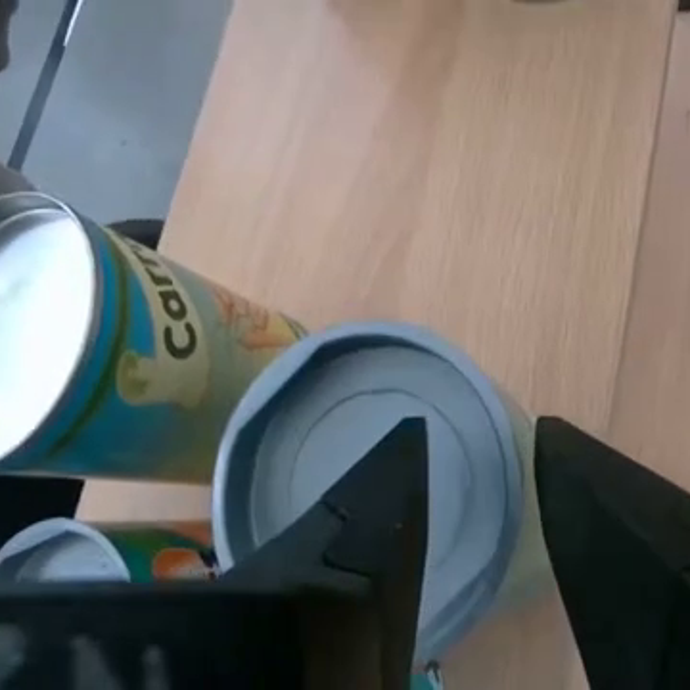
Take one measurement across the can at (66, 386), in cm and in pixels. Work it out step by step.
Physical size ≈ 5.8 cm
Opposite edges: (23, 471), (138, 246)
Size in pixels = √((138 − 23)² + (471 − 246)²) = 253 px
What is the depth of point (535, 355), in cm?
19.1
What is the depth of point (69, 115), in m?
1.767
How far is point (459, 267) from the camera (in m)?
0.208
